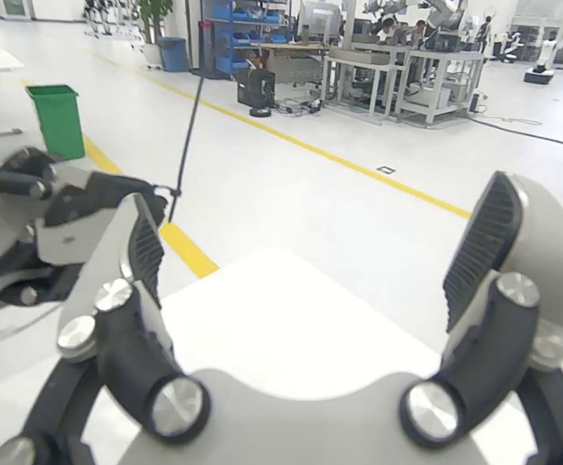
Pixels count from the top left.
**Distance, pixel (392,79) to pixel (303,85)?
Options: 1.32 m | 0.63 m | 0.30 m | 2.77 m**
1.32 m

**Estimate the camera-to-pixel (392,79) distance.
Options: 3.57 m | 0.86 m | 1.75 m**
3.57 m

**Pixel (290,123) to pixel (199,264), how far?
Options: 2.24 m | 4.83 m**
2.24 m

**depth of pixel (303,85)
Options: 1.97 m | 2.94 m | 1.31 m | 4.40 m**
4.40 m

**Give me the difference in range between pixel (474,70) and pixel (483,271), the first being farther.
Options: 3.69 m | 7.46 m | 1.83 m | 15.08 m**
3.69 m

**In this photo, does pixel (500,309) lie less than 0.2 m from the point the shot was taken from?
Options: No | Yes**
Yes

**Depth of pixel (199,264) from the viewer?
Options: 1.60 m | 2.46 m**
1.60 m

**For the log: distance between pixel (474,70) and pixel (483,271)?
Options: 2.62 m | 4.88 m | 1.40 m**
4.88 m

